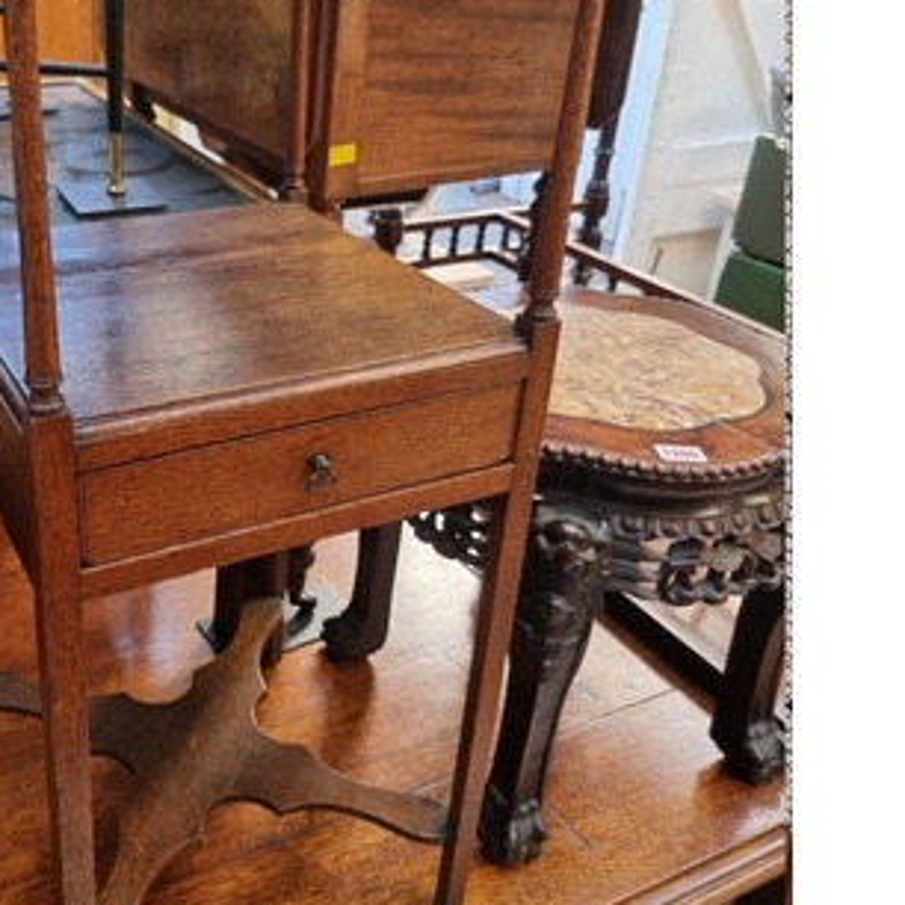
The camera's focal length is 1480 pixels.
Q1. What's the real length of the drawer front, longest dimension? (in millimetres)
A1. 271

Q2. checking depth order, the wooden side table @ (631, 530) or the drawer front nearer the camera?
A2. drawer front

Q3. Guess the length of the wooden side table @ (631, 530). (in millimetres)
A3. 459

